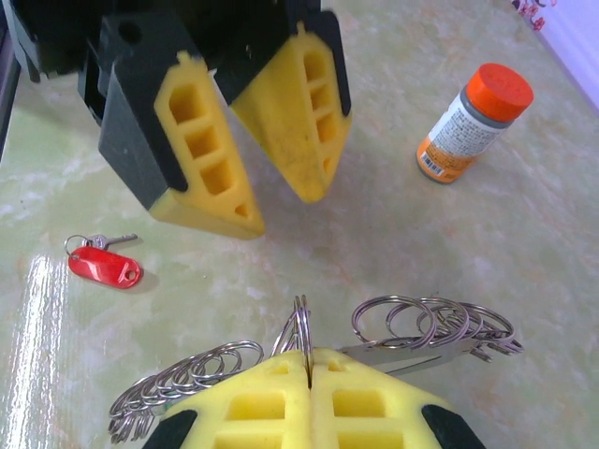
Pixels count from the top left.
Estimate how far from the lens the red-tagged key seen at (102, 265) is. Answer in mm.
Depth: 252 millimeters.
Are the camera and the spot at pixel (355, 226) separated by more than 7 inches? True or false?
True
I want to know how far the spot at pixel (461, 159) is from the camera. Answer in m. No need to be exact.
I'd say 0.34 meters.
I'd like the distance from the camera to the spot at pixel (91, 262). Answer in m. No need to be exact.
That's 0.25 meters.
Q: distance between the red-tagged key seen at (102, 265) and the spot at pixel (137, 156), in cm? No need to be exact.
Roughly 18 centimeters.
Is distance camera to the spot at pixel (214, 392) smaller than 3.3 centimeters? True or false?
False
